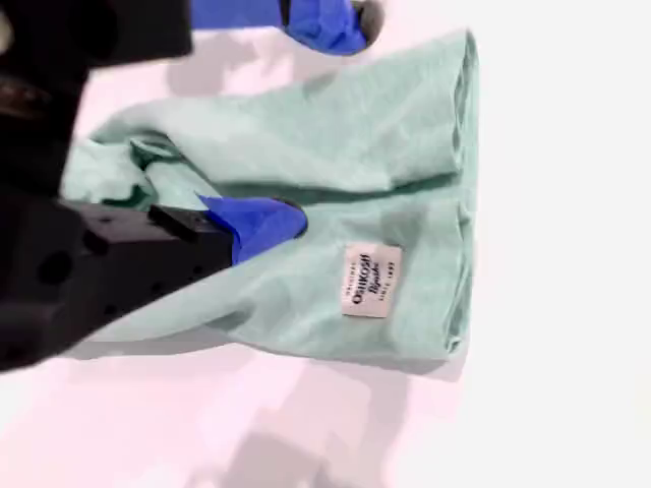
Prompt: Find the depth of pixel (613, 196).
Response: Its depth is about 10.8 cm.

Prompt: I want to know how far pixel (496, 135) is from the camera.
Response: Its depth is about 12.6 cm.

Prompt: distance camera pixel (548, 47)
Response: Looks like 12.4 cm.

